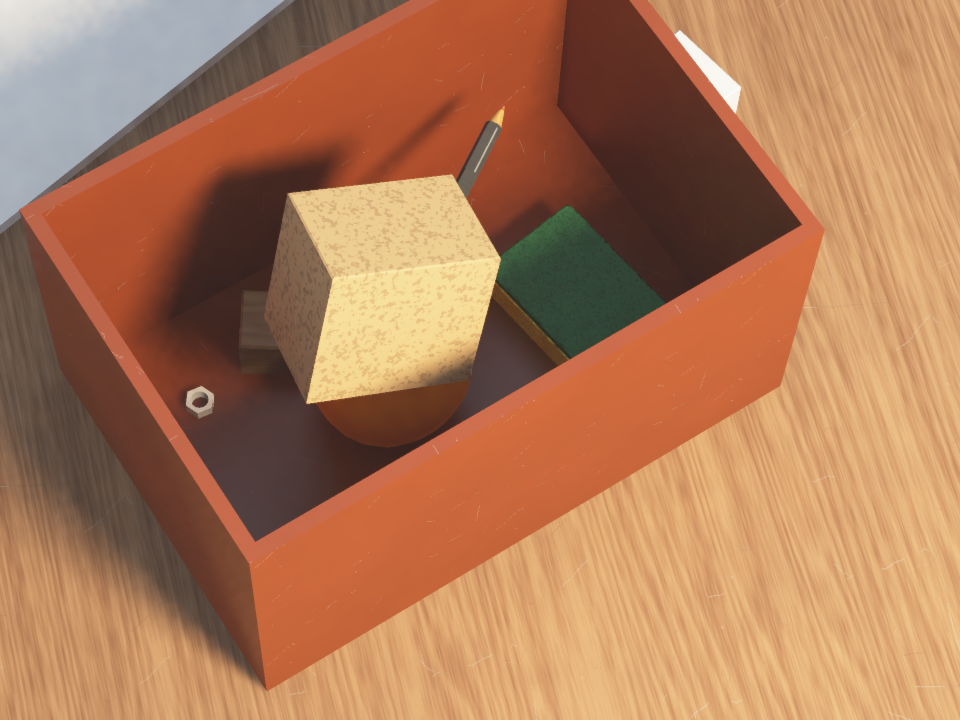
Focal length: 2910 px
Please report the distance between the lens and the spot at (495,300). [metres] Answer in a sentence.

From the lens, the spot at (495,300) is about 1.47 meters away.

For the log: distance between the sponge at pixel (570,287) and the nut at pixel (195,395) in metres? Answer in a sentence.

As the crow flies, the sponge at pixel (570,287) to the nut at pixel (195,395) is 0.19 meters.

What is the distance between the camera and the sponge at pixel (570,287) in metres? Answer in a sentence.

The camera is separated from the sponge at pixel (570,287) by 1.44 meters.

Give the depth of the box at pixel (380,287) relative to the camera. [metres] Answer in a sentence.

The camera's distance to the box at pixel (380,287) comes out to 1.28 meters.

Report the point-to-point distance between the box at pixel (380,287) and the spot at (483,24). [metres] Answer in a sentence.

The box at pixel (380,287) and the spot at (483,24) are 0.18 meters apart.

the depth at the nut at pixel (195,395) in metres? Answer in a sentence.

Relative to the camera, the nut at pixel (195,395) sits at a depth of 1.44 meters.

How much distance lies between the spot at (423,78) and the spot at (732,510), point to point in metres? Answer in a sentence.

The 3D distance between the spot at (423,78) and the spot at (732,510) comes to 0.26 meters.

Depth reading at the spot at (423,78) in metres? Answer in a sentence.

The distance between the lens and the spot at (423,78) is 1.40 meters.

